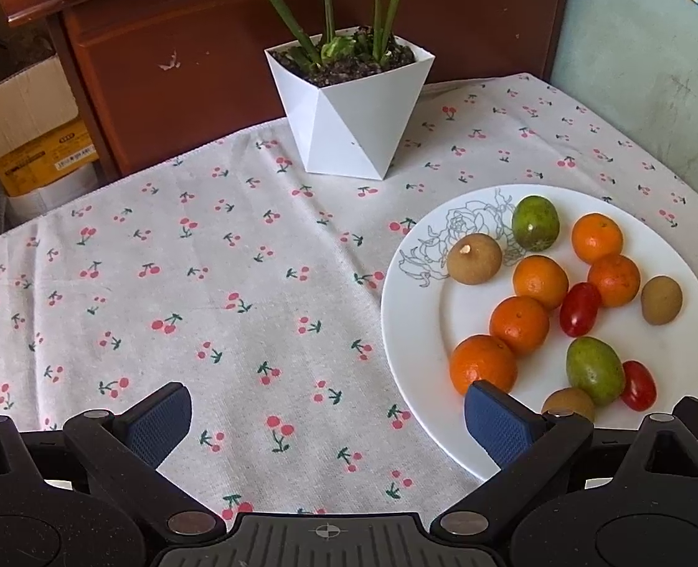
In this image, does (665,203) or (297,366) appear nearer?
(297,366)

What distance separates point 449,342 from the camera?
229mm

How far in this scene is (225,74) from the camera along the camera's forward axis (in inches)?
12.12

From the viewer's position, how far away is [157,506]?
0.207 feet

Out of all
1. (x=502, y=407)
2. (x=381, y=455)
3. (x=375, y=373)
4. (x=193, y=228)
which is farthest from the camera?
(x=193, y=228)

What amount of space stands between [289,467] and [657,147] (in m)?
0.420

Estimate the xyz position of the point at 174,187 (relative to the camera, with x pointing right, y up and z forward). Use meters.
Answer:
(-0.129, 0.071, 0.321)

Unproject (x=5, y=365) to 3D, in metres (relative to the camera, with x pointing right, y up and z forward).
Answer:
(-0.206, -0.051, 0.222)

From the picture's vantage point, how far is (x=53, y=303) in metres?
0.252

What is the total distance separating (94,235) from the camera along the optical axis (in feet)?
0.949

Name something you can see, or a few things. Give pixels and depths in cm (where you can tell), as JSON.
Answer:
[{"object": "green plant", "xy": [350, 111], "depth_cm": 26.4}, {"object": "white plate", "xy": [696, 344], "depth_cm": 21.2}, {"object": "brown wooden cabinet", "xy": [266, 8]}]

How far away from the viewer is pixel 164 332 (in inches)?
9.54

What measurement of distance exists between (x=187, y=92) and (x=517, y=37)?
31.1 centimetres

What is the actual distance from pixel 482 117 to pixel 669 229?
0.181 meters

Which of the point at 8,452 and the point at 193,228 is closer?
the point at 8,452

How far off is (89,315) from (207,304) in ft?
0.247

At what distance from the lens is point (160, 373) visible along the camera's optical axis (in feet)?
0.741

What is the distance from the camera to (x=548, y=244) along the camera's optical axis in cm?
25.1
